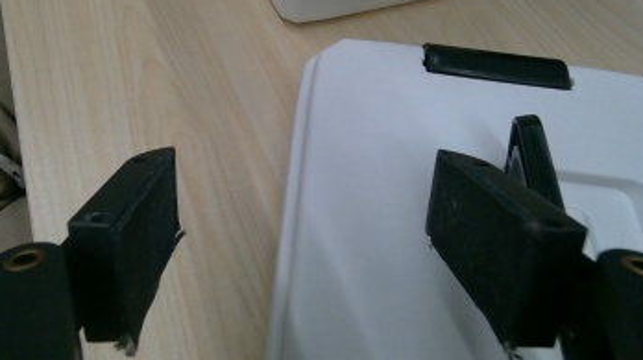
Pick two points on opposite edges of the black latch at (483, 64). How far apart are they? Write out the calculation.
Real span ~ 6.6 cm
Edges: (424, 57), (567, 75)
Apparent span = sqrt((567 - 424)**2 + (75 - 57)**2) = 144 px
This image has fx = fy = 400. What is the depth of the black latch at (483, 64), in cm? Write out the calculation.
Distance from the camera = focal length * real span / apparent span = 400 * 6.6 / 144 = 18.3 cm
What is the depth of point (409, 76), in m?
0.183
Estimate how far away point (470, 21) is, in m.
0.244
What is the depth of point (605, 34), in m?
0.245
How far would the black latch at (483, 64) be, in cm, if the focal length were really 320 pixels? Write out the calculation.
Distance from the camera = focal length * real span / apparent span = 320 * 6.6 / 144 = 14.7 cm
